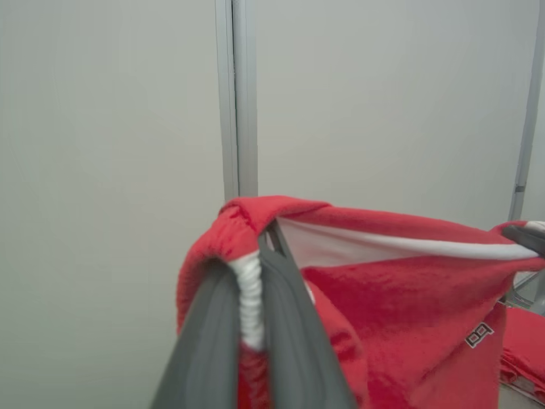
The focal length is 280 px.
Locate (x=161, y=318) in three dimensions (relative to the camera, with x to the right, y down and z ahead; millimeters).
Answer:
(-203, 209, 501)

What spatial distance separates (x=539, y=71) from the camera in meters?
0.946

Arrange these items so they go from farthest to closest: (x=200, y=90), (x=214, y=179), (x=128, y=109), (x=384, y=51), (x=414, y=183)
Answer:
1. (x=414, y=183)
2. (x=384, y=51)
3. (x=214, y=179)
4. (x=200, y=90)
5. (x=128, y=109)

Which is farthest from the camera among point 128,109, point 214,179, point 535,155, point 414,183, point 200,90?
point 535,155

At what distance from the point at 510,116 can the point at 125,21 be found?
44.37 inches

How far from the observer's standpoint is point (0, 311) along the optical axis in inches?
14.99

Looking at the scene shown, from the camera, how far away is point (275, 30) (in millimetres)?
483

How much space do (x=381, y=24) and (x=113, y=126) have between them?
0.573 meters

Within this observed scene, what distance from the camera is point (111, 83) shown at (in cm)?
38.6

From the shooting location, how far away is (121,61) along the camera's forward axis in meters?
0.387

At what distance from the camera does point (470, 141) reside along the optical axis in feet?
2.737

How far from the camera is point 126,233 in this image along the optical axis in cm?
44.1

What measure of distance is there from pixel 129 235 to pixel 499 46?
3.626ft

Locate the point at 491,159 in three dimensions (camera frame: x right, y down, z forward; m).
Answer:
(0.700, -0.143, 0.909)

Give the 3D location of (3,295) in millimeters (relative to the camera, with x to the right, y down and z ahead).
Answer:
(-396, 134, 379)

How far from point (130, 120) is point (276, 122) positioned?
25.3 centimetres

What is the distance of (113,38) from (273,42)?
0.859ft

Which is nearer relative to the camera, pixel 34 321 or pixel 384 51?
pixel 34 321

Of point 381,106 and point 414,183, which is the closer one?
point 381,106

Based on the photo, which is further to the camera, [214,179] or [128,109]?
[214,179]

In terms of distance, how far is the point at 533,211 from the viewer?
114.5 centimetres

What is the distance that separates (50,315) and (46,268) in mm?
79
